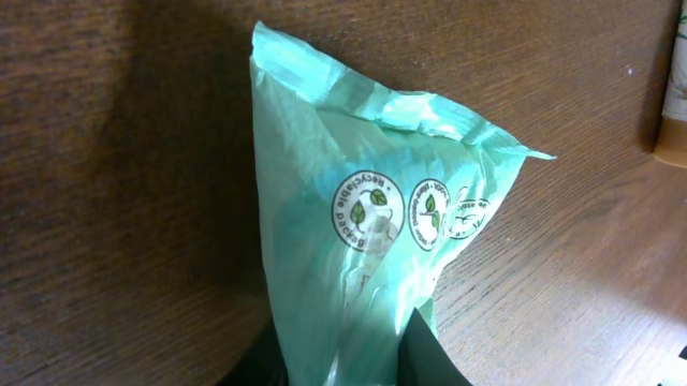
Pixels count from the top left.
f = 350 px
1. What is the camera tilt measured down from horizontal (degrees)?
54
